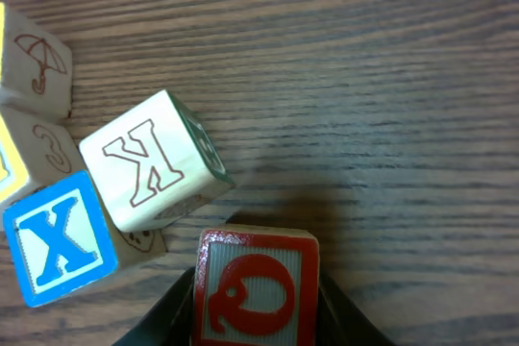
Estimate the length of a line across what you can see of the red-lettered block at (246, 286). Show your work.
True size ≈ 3.0 cm
Opposite edges: (195, 284), (317, 289)
Size in the image = √((317 - 195)² + (289 - 284)²) = 122 px
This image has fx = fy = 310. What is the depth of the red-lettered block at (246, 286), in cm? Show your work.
Distance = focal length · true size / size in the image = 310 · 3.0 / 122 = 7.6 cm
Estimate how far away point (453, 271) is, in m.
0.098
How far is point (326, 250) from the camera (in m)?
0.105
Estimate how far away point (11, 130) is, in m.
0.095
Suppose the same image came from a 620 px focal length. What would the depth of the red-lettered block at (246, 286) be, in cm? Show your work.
Distance = focal length · true size / size in the image = 620 · 3.0 / 122 = 15.2 cm
